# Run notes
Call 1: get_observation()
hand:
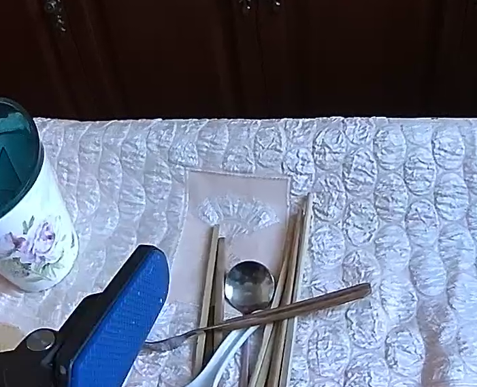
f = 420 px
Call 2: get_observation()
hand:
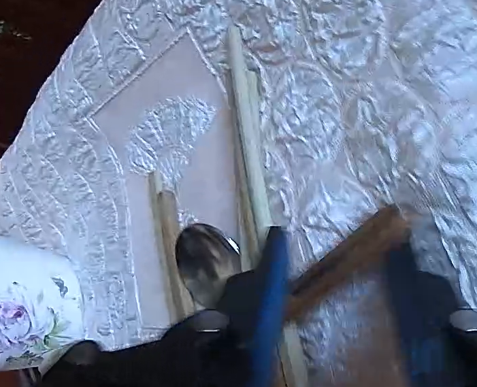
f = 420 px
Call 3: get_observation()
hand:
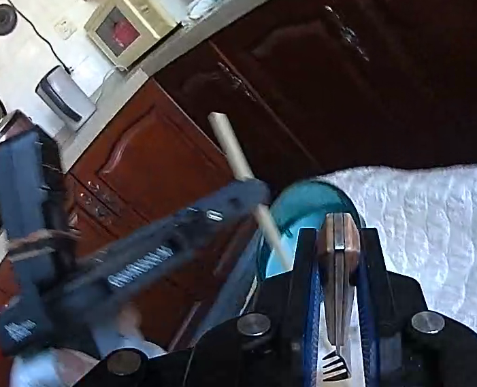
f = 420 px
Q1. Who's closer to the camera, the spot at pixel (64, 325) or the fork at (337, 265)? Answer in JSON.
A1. {"result": "fork at (337, 265)"}

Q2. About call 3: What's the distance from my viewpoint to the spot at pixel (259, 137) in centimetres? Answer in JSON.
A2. {"result_cm": 130.5}

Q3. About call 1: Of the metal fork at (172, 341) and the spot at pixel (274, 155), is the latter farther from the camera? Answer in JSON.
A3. {"result": true}

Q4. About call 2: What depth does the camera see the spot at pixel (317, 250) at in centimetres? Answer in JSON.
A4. {"result_cm": 14.4}

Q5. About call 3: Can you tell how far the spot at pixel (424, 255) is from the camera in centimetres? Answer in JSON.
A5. {"result_cm": 41.4}

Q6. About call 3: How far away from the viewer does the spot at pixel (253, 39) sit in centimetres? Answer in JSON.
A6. {"result_cm": 96.7}

